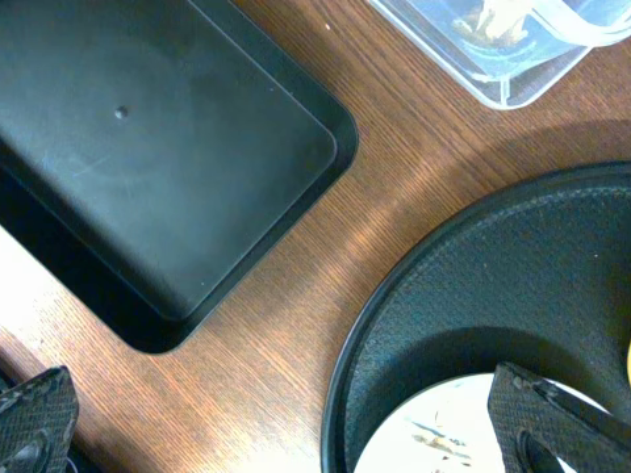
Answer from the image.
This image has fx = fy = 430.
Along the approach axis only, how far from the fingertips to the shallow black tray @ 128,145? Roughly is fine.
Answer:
21 centimetres
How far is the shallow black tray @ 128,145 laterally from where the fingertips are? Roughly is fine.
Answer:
left: 10 centimetres
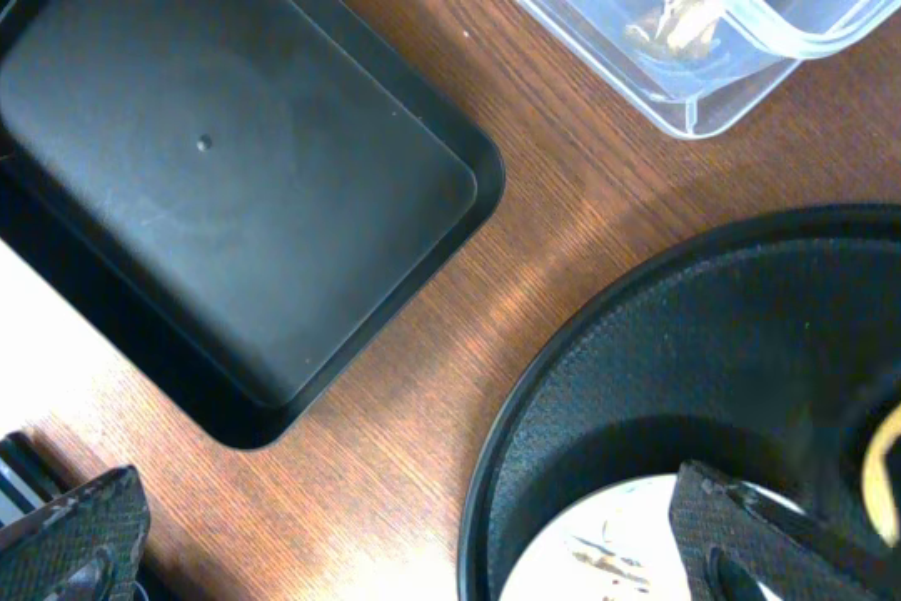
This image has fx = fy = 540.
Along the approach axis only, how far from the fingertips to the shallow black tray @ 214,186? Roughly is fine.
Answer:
21 centimetres
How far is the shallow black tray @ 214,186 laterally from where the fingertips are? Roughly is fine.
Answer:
left: 10 centimetres
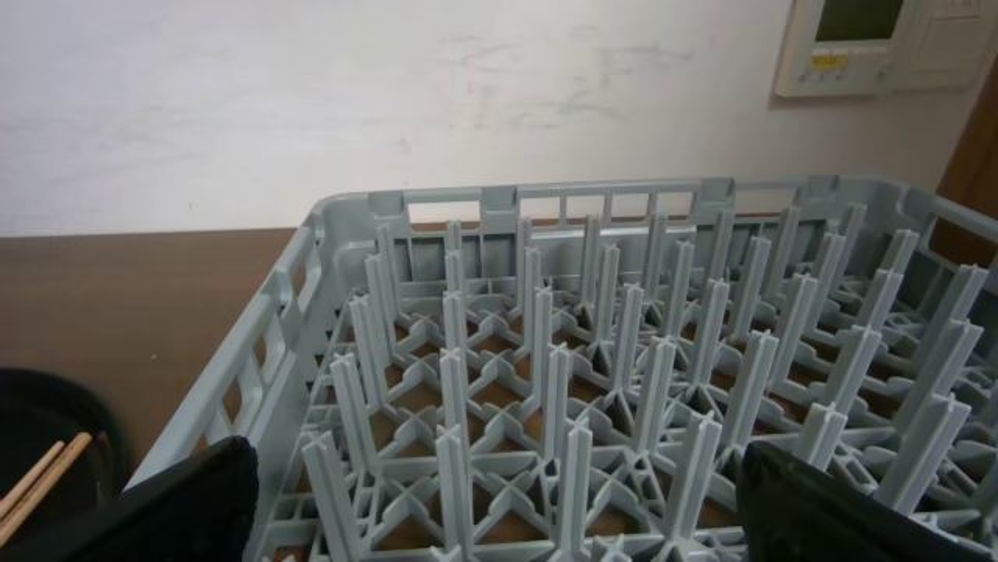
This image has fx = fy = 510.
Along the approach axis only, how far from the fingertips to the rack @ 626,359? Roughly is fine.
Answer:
21 centimetres
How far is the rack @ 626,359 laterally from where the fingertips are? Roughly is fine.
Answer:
right: 9 centimetres
